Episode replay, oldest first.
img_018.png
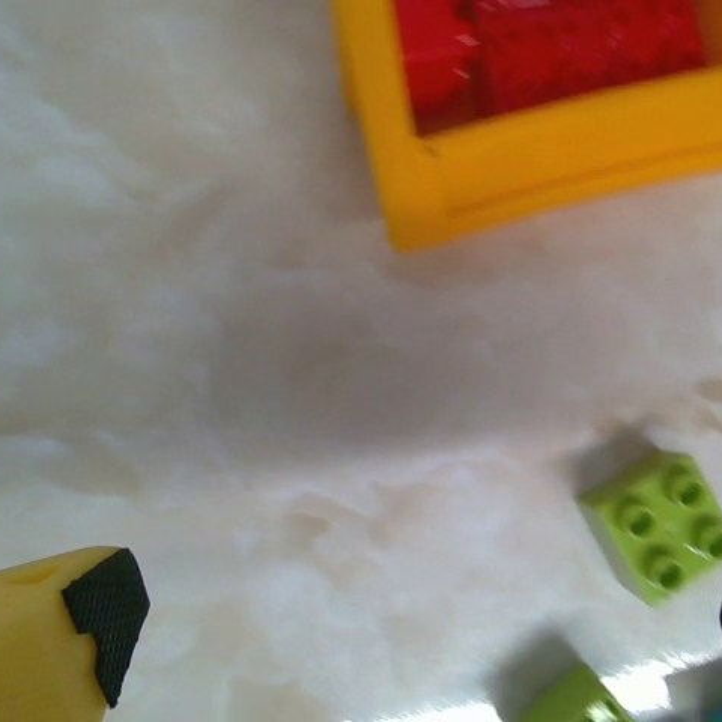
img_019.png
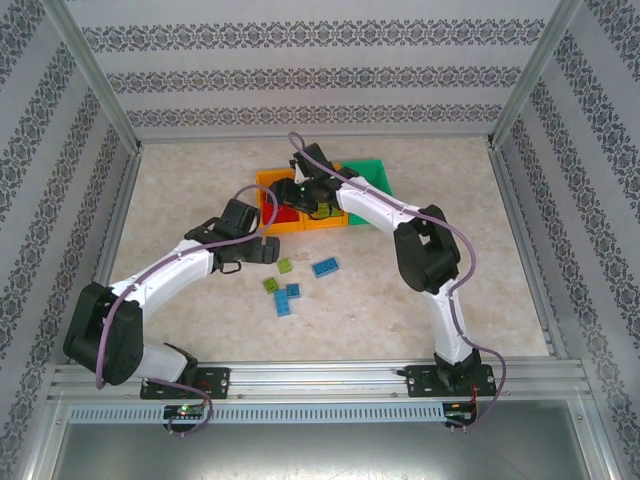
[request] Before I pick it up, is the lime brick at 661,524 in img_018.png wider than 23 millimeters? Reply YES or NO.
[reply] YES
